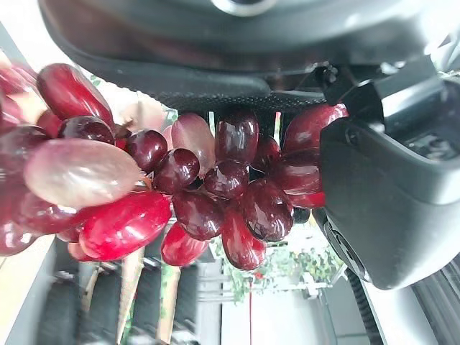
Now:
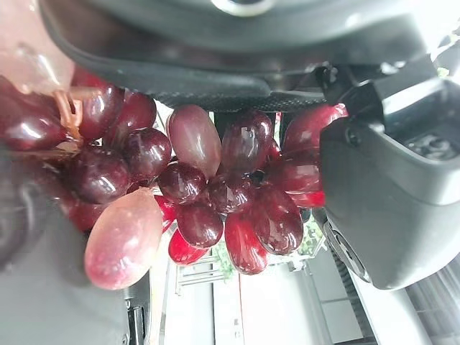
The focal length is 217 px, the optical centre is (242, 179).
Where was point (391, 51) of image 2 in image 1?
on the gripper
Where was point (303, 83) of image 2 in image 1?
on the gripper
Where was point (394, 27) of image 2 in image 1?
on the gripper
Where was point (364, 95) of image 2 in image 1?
on the gripper
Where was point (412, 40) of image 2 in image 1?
on the gripper
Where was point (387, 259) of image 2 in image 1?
on the gripper
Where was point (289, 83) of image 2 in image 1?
on the gripper
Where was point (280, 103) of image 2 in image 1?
on the gripper
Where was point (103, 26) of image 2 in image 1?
on the gripper
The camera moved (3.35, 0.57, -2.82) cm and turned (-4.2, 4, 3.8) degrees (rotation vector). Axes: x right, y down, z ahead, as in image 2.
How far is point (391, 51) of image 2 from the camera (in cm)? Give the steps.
Match in image 1: it moves with the camera, so can't triangulate
Estimated depth ≈ 4.8 cm
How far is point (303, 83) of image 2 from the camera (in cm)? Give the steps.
Match in image 1: it moves with the camera, so can't triangulate
Estimated depth ≈ 6.1 cm
